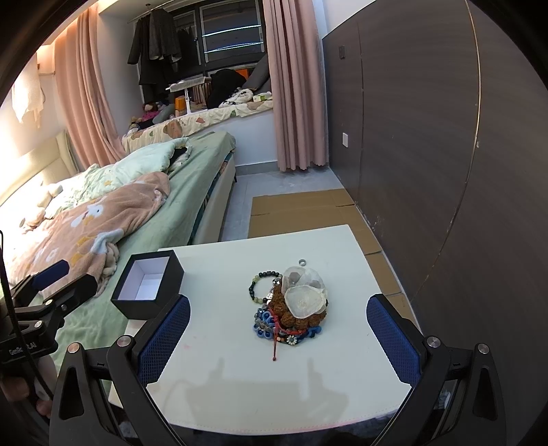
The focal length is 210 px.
**Question:** How far back from the lens is the white table at pixel <240, 377>? Reply in plain English.
**Answer:** Around 22.5 cm.

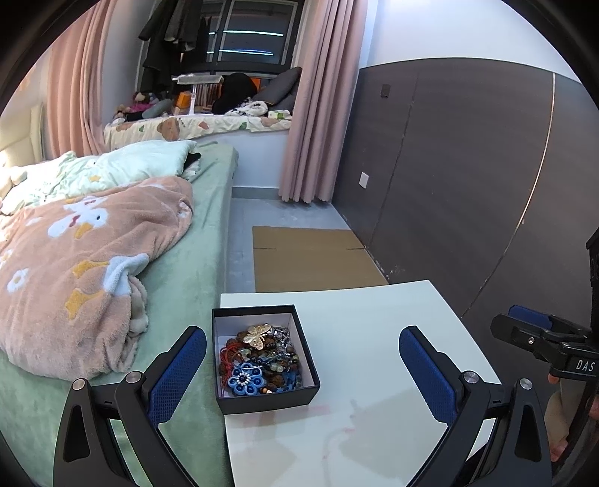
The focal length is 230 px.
**Question:** How far back from the lens is point <429, 130>? Reply in plain English.
**Answer:** Around 79.2 cm.

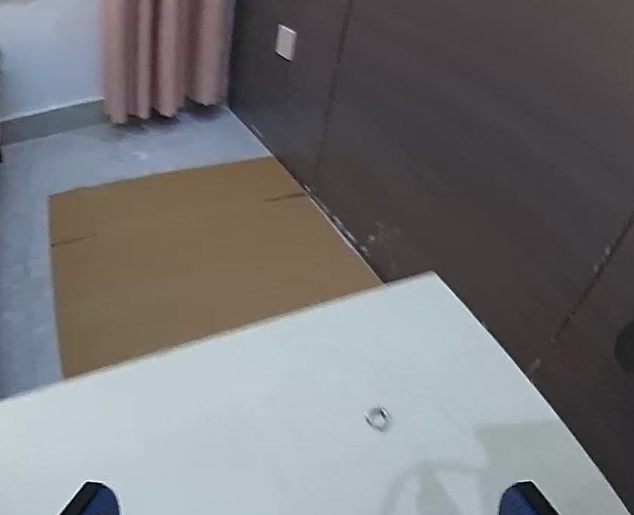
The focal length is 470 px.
**Question:** How far back from the lens is the pale white flat bench at pixel <227, 416>? Reply in plain English.
**Answer:** Around 23.6 cm.

